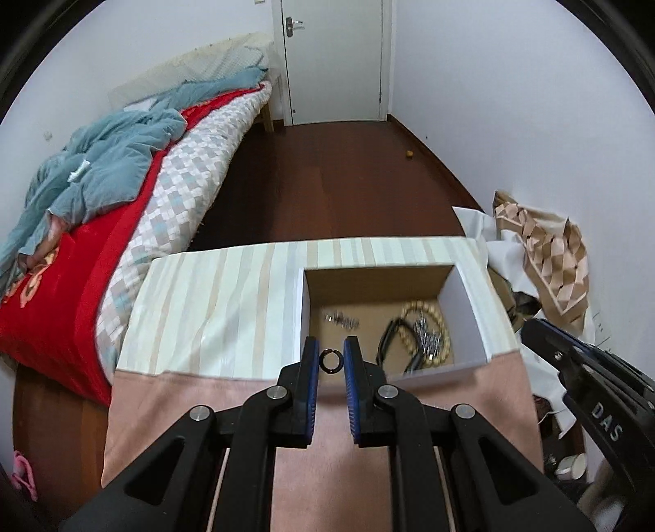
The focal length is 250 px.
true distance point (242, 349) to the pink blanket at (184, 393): 9.4 cm
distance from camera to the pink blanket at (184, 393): 23.8 cm
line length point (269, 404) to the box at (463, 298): 24.2 cm
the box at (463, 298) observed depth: 24.4 cm
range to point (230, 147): 72.6 cm
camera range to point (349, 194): 122.0 cm
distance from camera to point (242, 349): 27.9 cm
